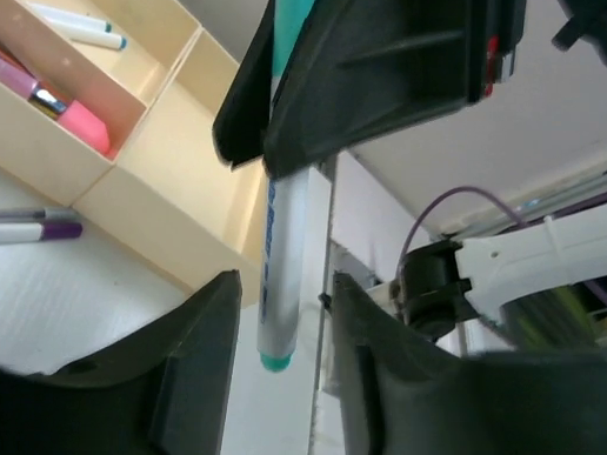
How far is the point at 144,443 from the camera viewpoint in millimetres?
80

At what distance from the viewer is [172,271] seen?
38.7 cm

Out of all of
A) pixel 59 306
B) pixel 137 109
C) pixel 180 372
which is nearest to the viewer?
pixel 180 372

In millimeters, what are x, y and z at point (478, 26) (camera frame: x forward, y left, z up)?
(144, -55, 63)

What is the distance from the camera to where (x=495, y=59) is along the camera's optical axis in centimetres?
15.2

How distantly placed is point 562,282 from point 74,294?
16.20 inches

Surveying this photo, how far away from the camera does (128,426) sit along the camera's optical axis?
7.8 cm

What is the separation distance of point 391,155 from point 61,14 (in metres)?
0.51

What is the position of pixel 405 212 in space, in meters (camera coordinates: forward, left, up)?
(0.830, -0.183, 0.028)

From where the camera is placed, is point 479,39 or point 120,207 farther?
point 120,207

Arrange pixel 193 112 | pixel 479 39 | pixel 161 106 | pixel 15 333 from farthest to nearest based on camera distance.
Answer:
pixel 193 112 > pixel 161 106 > pixel 15 333 > pixel 479 39

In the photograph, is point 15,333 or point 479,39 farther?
point 15,333

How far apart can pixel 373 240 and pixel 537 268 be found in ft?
0.99

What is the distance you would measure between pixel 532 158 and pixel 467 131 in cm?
12.4

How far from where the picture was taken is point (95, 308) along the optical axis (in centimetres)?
33.9

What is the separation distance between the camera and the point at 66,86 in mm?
344

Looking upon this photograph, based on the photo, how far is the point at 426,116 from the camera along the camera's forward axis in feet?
0.50

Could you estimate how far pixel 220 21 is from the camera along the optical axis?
0.61 metres

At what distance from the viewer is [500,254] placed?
440 mm

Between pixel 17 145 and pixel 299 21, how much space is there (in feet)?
0.85

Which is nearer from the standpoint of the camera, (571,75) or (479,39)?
(479,39)

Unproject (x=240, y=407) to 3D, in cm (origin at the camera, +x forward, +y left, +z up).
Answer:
(40.2, 5.5, -15.7)

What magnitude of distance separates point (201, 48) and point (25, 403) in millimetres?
477
